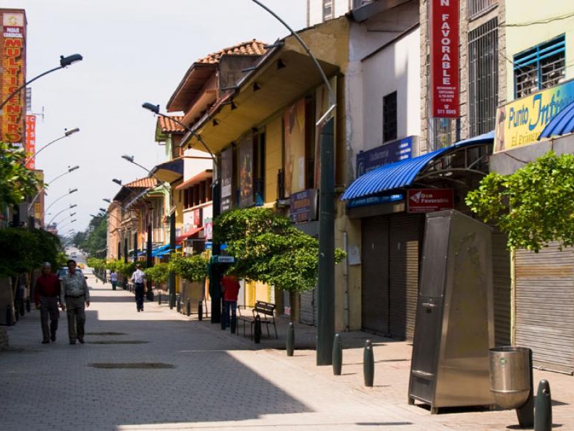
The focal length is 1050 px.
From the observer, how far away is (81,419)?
1162cm

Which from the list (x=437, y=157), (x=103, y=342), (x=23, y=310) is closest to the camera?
(x=437, y=157)

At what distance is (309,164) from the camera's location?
30829 millimetres

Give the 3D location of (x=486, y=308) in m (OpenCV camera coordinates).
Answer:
(2.37, 1.10, 12.49)

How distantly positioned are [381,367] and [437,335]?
585 centimetres

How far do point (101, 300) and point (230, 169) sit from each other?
16.4 meters

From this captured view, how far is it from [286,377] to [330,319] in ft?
6.74

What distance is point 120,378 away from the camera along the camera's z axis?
16.2m

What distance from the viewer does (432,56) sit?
20.4 metres

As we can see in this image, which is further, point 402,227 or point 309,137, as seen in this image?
point 309,137

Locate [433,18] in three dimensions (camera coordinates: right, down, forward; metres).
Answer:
(2.82, -3.79, 20.30)

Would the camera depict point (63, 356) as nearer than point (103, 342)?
Yes

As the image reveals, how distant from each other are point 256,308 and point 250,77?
8092 mm

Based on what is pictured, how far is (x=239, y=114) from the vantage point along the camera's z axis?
123ft

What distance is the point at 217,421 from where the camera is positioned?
451 inches

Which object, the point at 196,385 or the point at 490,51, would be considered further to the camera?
the point at 490,51

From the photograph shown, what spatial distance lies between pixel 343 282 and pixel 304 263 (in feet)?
18.7

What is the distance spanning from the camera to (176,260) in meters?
36.4

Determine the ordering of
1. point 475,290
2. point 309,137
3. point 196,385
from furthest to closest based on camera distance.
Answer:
1. point 309,137
2. point 196,385
3. point 475,290

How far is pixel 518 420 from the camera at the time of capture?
11213 mm

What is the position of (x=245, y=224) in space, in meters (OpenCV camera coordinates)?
(-0.91, 0.19, 23.28)

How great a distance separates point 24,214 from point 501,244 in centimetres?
2993

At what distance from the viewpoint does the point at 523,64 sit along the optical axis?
58.8 ft
